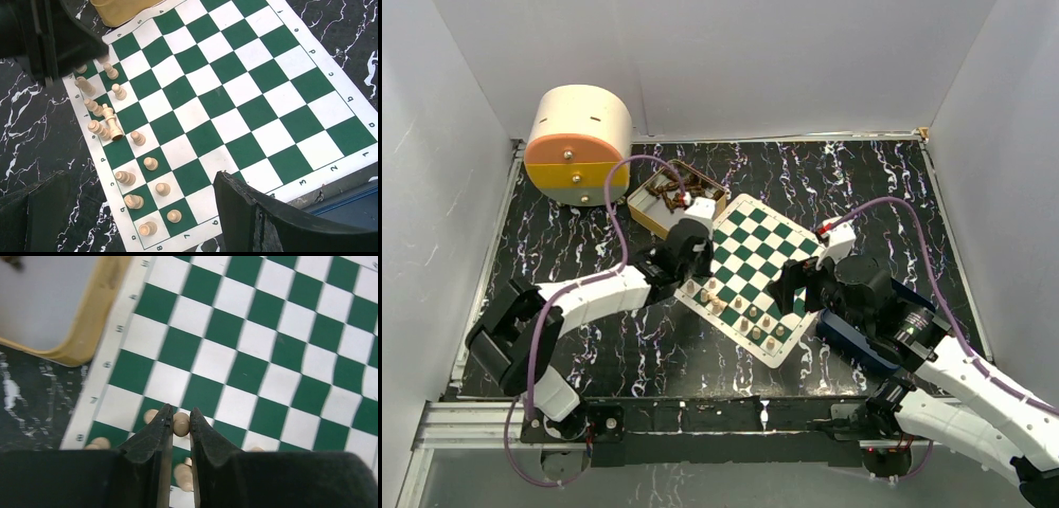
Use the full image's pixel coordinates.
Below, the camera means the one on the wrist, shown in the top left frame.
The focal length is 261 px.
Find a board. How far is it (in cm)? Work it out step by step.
Position in the image: (236, 90)
Edge pixels: (94, 163), (328, 54)
Span in pixels = sqrt((328 - 94)**2 + (163 - 54)**2) = 258 px
Actual span ~ 33.4 cm
Depth = focal length * actual span / span in pixels = 261 * 33.4 / 258 = 33.8 cm
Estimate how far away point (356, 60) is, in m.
0.313
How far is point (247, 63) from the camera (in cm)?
34.3
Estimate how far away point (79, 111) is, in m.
0.388
